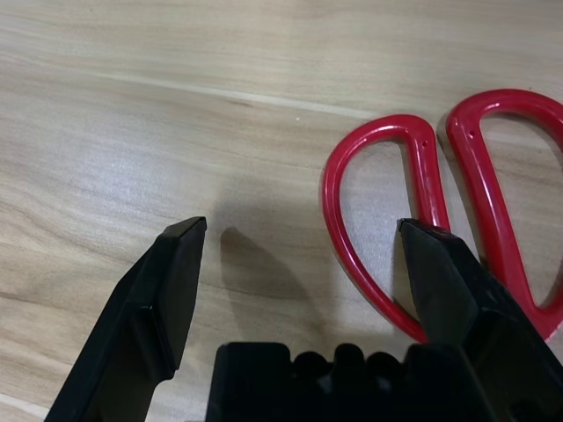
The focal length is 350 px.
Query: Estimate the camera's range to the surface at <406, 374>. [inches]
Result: 2.3 inches
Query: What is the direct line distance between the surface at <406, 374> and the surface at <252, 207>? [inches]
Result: 3.3 inches
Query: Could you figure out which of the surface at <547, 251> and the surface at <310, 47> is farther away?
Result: the surface at <310, 47>
